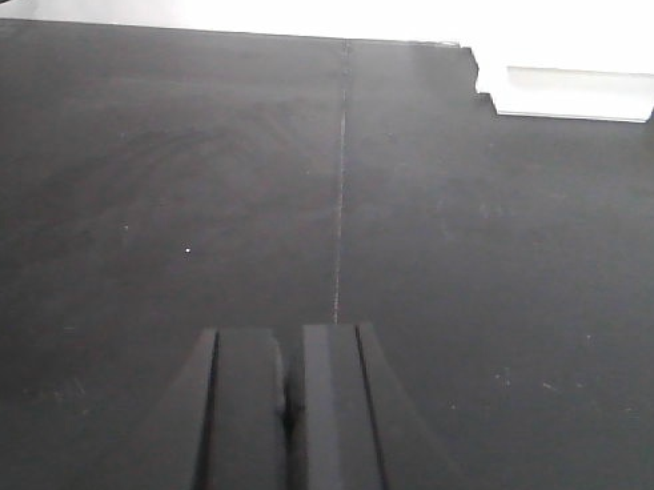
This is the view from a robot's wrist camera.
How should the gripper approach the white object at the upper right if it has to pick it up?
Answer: Slowly, with the jaws open
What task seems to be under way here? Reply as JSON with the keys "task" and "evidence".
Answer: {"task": "unclear", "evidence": "no object is visibly being handled"}
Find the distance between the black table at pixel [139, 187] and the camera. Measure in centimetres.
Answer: about 45.5 cm
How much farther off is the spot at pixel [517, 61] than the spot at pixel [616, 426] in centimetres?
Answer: about 23.3 cm
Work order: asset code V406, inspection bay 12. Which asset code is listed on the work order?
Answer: The asset code listed is V406.
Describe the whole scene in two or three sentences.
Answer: A wide, dark surface with a thin seam and a few pale specks fills most of the view. Two dark gripper fingers reach in from the bottom edge. A bright white, angular object sits at the upper right against a washed-out background.
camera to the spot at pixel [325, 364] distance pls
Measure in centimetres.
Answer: about 10.1 cm
